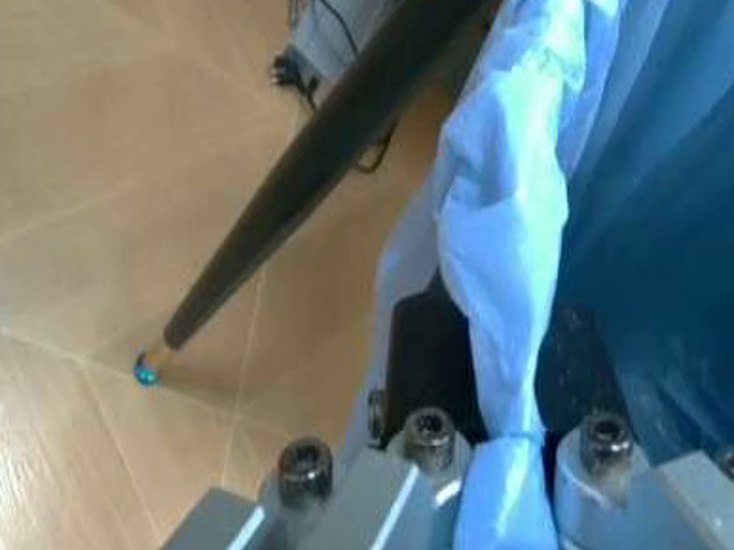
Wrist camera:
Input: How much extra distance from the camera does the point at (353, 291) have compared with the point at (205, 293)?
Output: 13.5 in
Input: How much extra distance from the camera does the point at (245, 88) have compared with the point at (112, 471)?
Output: 9.2 in
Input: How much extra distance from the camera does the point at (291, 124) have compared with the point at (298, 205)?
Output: 19.4 in
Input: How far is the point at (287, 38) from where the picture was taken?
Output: 42.9 in
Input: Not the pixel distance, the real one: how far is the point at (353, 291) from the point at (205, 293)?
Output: 14.8 in
